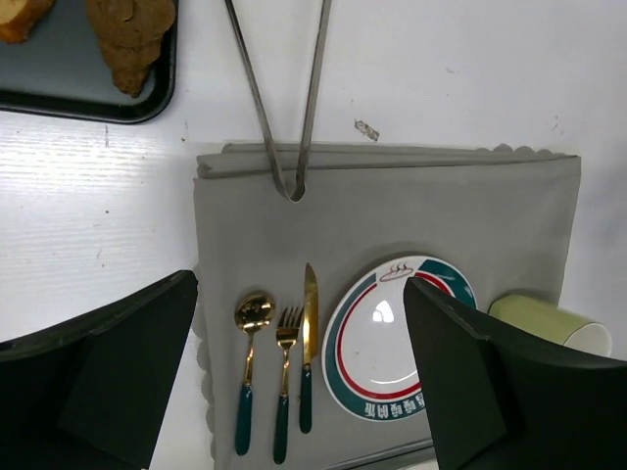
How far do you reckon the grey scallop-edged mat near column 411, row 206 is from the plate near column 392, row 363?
Close to 0.186 m.
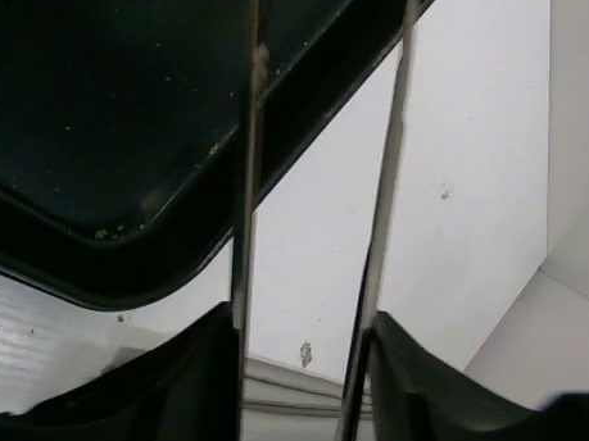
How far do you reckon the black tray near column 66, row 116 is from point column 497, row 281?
Close to 0.627 m.
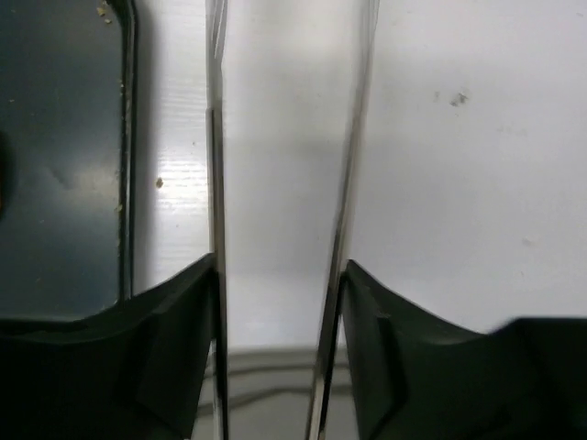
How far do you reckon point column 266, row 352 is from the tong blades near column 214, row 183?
Close to 0.127 m.
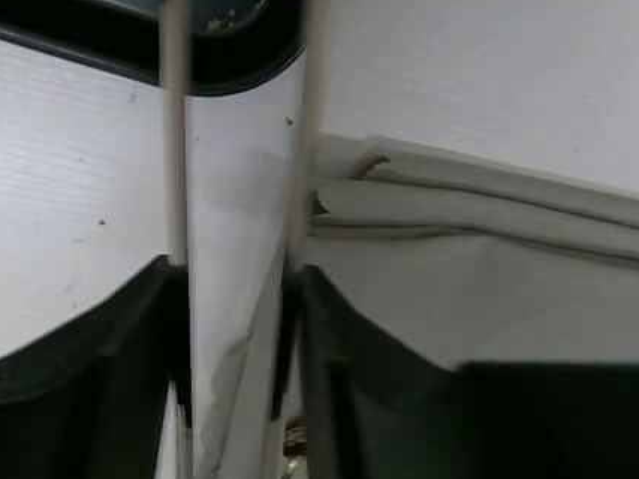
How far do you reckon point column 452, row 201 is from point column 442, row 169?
Close to 0.014 m.
